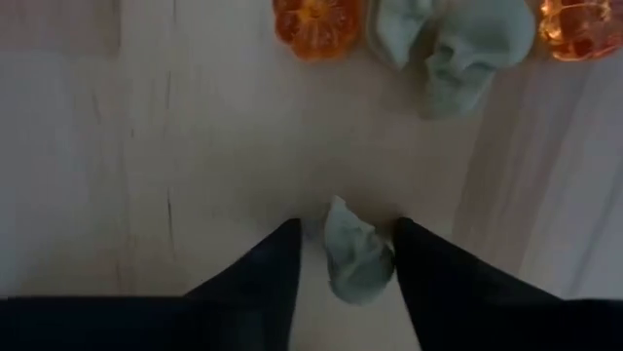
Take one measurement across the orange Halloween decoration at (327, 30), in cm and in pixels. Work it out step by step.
Real size ≈ 2.2 cm
Opposite edges: (275, 30), (358, 30)
Apparent size = 358 - 275 = 83 px
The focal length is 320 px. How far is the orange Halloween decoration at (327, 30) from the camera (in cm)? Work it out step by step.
Depth = focal length · real size / apparent size = 320 · 2.2 / 83 = 8.5 cm
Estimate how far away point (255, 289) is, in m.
0.06
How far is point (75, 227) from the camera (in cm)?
10.7
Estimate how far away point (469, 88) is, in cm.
8.8
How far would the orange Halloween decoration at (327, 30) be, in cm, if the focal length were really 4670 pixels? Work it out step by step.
Depth = focal length · real size / apparent size = 4670 · 2.2 / 83 = 123.8 cm
